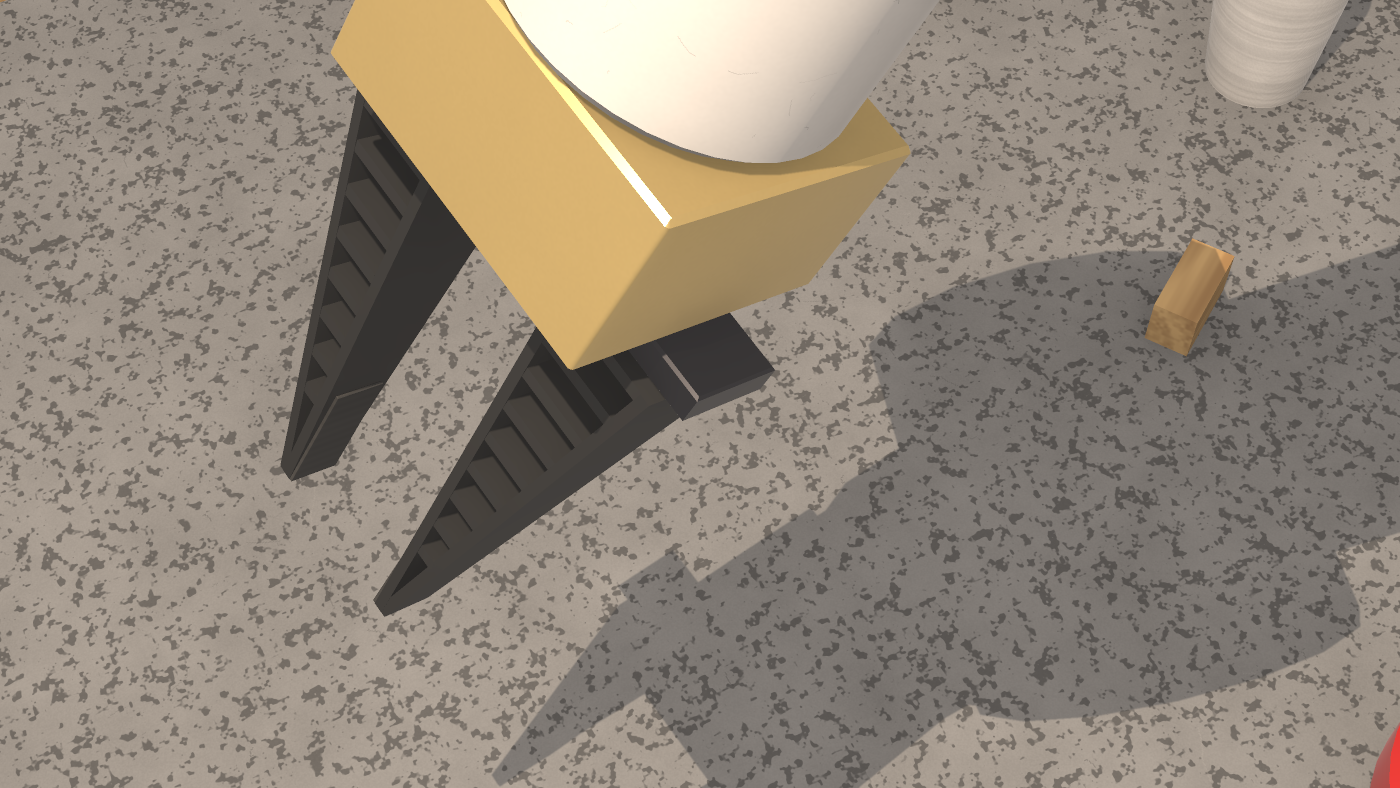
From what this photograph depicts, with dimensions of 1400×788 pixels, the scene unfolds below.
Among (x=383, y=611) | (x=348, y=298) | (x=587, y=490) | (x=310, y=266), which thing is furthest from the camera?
(x=310, y=266)

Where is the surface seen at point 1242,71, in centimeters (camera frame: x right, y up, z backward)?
(24.3, 14.4, -88.7)

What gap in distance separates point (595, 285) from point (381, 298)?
80mm

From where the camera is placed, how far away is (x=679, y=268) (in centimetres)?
28.4

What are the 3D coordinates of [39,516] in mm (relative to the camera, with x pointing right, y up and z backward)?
(-265, -49, -793)

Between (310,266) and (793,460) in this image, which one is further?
(310,266)

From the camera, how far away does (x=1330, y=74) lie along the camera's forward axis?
3.004 feet

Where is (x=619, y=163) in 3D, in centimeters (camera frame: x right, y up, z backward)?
(-1.1, 3.2, -27.2)

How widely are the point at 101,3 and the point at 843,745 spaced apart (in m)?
0.52

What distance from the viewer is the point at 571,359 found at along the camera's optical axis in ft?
0.95

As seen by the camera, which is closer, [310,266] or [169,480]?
[169,480]

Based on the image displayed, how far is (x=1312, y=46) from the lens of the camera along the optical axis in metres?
0.87

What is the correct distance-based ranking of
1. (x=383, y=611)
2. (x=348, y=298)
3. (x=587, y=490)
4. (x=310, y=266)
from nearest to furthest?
(x=348, y=298) → (x=383, y=611) → (x=587, y=490) → (x=310, y=266)

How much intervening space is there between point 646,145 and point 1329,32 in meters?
0.67

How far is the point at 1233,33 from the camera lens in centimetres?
87.3

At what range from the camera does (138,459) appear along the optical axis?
0.81m

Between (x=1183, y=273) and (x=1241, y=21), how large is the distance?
12.5 centimetres

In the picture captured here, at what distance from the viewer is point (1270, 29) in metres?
0.86

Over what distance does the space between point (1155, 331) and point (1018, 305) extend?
0.06 metres

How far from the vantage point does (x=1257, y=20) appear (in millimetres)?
856

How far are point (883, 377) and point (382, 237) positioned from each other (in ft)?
1.65

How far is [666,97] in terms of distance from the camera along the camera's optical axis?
0.27 metres

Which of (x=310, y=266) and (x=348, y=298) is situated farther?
(x=310, y=266)
